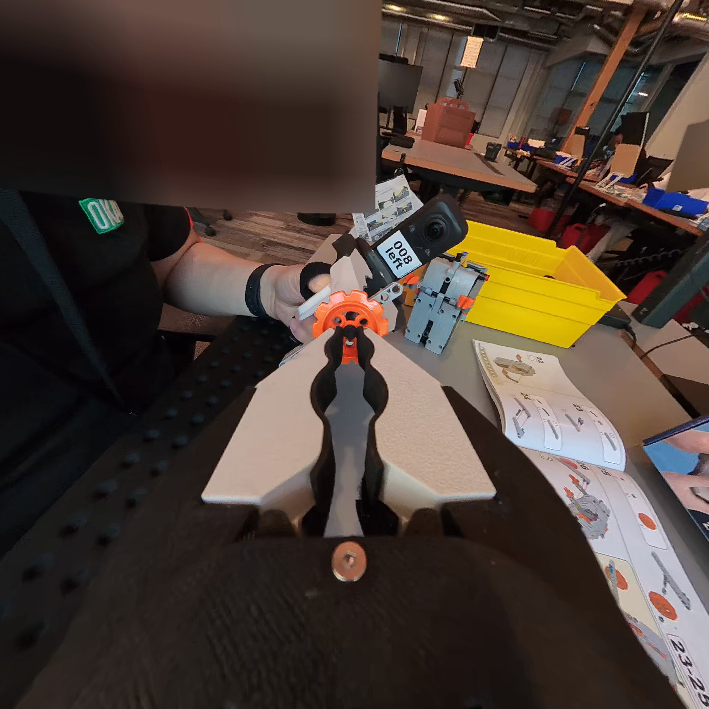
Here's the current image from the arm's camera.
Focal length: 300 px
Along the camera's viewing axis, the surface at (604,169) is 3.13 m out.
Along the camera's viewing axis, the surface at (594,224) is 2.99 m out.
Along the camera's viewing axis, the surface at (639,164) is 2.65 m out.
Along the camera's viewing axis, the surface at (670,315) is 0.56 m out.
Along the camera's viewing axis, the surface at (280,247) is 2.29 m out.
